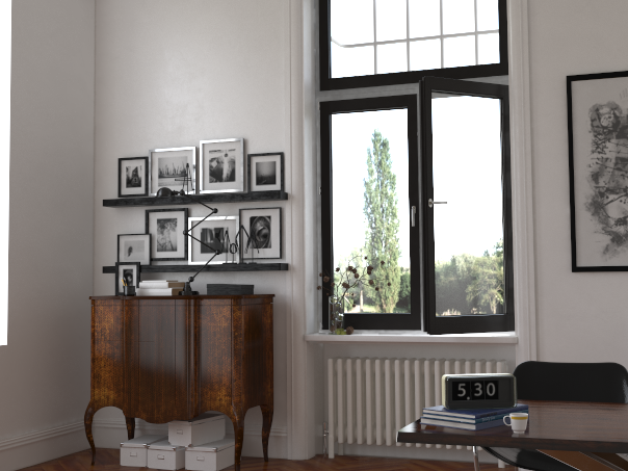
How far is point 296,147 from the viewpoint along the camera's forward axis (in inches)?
270

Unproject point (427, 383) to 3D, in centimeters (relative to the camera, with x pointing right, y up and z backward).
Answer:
(81, -105, -656)

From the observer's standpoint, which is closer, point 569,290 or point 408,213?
point 569,290

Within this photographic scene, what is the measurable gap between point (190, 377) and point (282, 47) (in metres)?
2.54

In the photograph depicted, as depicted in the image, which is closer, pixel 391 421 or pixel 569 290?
pixel 569 290

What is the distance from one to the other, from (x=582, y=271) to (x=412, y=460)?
1.85 m

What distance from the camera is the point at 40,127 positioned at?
271 inches

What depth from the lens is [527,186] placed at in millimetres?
6211

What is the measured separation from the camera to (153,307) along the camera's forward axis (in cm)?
646

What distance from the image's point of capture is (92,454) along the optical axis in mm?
7076

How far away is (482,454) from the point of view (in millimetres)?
6630

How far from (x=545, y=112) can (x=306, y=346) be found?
7.84 ft

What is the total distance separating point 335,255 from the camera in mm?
7024

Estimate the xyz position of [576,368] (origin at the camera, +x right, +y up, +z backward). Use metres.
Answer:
(1.34, -0.68, -4.70)

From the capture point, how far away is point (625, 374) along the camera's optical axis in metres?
4.58

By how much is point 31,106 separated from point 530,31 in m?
3.63

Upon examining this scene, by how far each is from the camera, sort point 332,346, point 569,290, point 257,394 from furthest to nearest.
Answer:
point 332,346 > point 257,394 > point 569,290

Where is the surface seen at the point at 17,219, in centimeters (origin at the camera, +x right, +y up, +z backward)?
(-211, 11, -663)

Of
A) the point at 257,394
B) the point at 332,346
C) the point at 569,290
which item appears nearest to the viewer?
the point at 569,290

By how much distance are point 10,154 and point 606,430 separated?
4.76m

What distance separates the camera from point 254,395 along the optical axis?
6457mm

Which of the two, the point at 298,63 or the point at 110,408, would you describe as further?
the point at 110,408

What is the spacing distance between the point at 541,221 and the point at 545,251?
20cm
